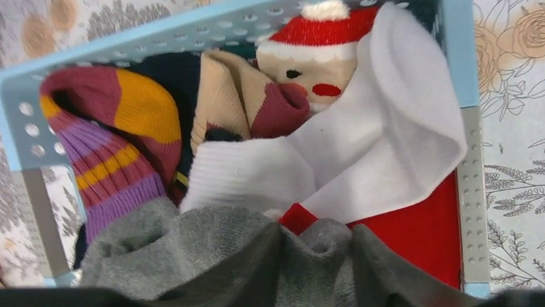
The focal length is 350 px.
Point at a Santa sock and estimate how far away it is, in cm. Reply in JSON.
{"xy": [306, 56], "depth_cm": 18.5}
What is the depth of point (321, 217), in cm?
17.3
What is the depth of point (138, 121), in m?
0.222
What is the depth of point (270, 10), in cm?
17.3
